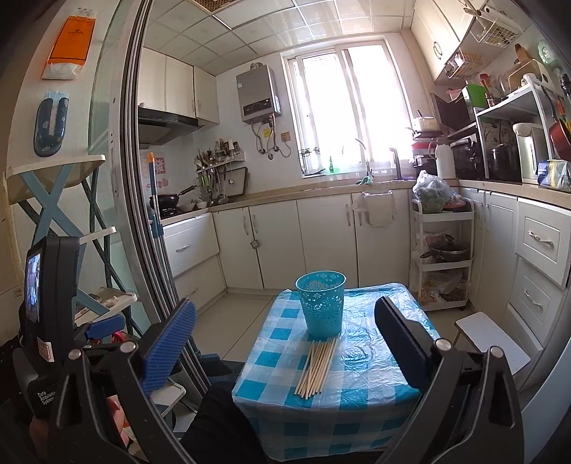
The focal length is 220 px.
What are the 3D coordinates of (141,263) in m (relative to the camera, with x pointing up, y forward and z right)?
(-0.066, 0.495, -0.385)

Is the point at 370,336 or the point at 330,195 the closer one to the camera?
the point at 370,336

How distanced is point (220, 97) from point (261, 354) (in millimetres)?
2472

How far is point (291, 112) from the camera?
1816 mm

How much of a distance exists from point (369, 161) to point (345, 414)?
6.125ft

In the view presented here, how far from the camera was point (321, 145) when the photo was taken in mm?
1876

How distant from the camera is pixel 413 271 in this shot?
4.029ft

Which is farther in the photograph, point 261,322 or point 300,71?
point 300,71

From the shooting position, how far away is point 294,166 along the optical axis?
1.953m

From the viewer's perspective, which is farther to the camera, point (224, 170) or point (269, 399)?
point (224, 170)

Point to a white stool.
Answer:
[493,338]

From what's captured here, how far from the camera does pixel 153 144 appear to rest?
1.709 m

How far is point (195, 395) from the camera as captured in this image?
0.604 metres

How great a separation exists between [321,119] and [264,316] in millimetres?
1752

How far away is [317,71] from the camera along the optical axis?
169.5cm

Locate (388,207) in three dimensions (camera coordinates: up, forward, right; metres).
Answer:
(0.180, 1.146, 0.588)

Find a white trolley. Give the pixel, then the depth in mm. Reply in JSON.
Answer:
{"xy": [442, 257], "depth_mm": 992}

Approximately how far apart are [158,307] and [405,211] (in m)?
1.365

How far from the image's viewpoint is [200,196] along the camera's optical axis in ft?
7.112
